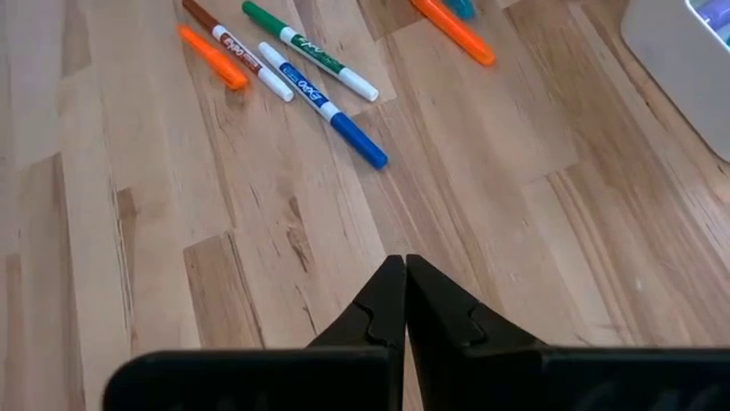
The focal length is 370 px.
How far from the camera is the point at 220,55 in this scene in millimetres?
276

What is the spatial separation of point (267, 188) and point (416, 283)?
187mm

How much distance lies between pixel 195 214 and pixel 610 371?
0.265 meters

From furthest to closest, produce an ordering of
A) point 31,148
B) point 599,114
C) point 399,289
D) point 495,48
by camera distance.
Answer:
point 31,148 > point 495,48 > point 599,114 > point 399,289

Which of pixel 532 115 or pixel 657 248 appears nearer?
pixel 657 248

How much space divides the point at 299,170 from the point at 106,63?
209 mm

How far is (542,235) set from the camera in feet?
0.683

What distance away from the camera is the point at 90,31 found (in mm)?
321

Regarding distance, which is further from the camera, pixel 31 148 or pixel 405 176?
pixel 31 148

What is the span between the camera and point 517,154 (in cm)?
22.2

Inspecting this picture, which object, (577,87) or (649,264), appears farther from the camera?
(577,87)

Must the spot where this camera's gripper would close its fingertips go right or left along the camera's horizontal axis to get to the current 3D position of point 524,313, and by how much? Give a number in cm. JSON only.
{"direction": "right", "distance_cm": 7.3}

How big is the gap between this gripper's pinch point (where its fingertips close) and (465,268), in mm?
113

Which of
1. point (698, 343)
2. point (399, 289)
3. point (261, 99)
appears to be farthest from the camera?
point (261, 99)

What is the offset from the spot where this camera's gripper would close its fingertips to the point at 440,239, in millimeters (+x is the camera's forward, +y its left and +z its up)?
(110, -30, -1)

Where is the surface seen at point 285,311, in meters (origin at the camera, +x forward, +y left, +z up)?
(0.227, 0.053, -0.064)

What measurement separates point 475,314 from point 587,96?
0.688ft

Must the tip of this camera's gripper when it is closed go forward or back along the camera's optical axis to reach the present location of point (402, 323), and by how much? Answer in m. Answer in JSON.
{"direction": "back", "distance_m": 0.043}

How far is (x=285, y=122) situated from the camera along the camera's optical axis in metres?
0.259

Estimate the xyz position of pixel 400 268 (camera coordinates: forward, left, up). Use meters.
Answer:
(0.093, -0.007, -0.016)

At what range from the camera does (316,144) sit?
0.250 metres

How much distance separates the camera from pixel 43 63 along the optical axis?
0.323 metres

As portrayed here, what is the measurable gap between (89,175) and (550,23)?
1.149ft

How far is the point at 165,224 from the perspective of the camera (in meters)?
0.259

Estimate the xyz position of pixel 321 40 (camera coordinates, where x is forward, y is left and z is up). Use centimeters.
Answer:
(27.1, 3.7, 12.2)

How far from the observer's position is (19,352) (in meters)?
0.257

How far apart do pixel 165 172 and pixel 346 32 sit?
6.57 inches
